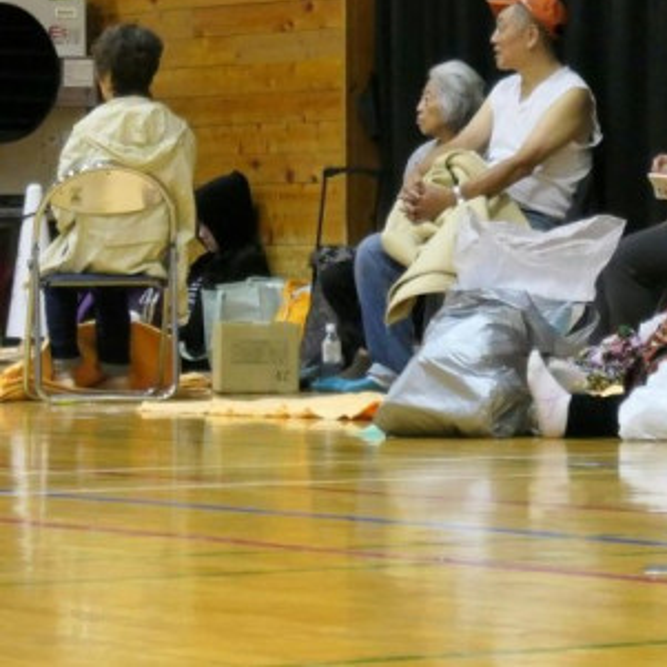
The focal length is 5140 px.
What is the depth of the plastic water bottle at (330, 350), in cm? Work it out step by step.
Opposite edges: (328, 322), (333, 372)
Real size ≈ 15.5 cm
Size in pixels = √((333 - 328)² + (372 - 322)²) = 50 px
Distance from the camera = focal length · real size / size in pixels = 5140 · 15.5 / 50 = 1593.4 cm
